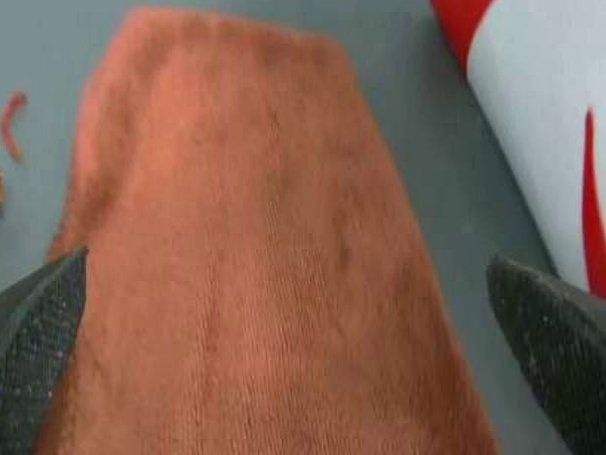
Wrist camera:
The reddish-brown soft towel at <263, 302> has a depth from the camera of 15 cm.
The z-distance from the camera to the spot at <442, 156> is 22 cm.
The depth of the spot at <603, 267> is 15 cm.
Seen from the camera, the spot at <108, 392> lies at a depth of 13 cm.
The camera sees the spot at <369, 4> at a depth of 29 cm.
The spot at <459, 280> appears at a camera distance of 18 cm.
